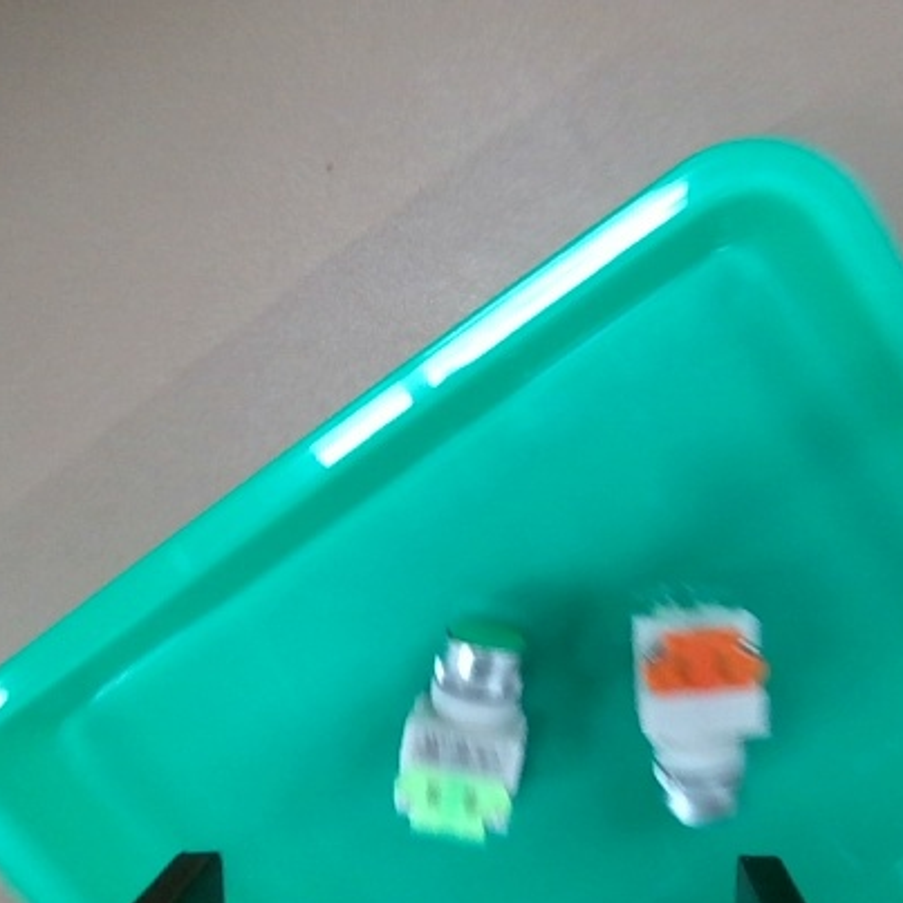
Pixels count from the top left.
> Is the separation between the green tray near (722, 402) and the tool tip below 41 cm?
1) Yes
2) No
1
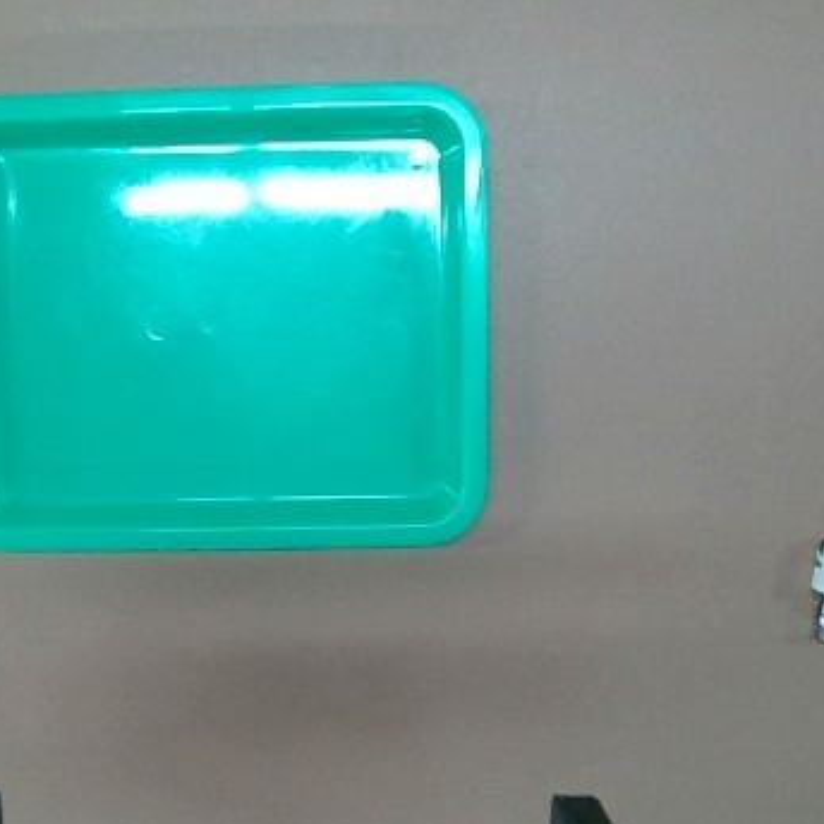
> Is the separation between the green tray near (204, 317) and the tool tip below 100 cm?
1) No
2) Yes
2
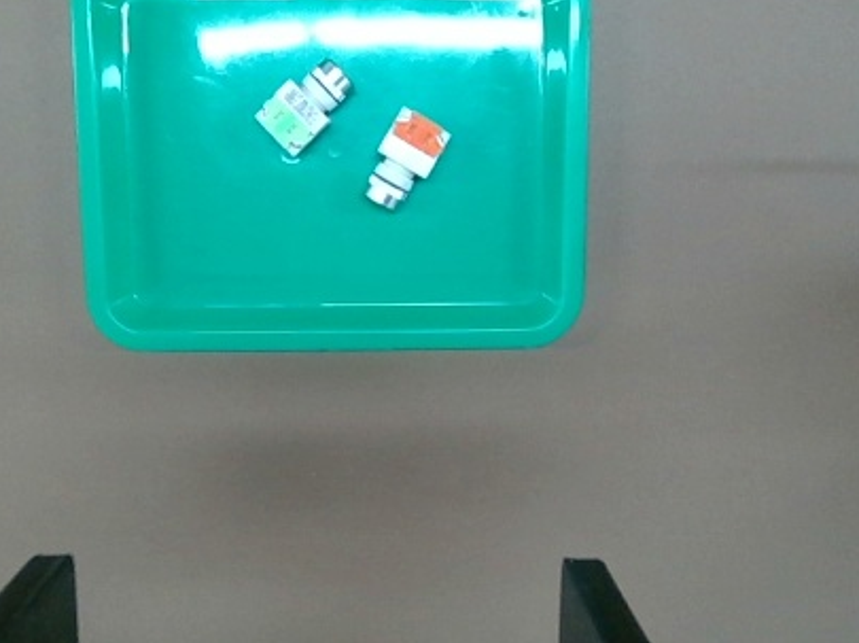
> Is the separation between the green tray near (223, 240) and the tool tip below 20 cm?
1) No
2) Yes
1
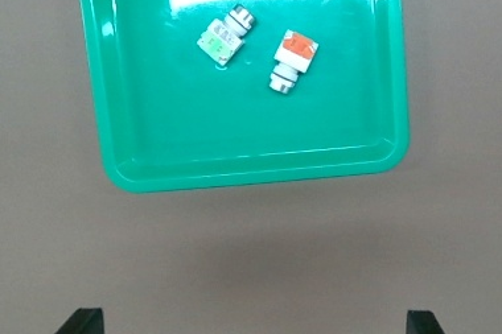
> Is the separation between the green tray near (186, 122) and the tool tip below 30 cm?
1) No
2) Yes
1
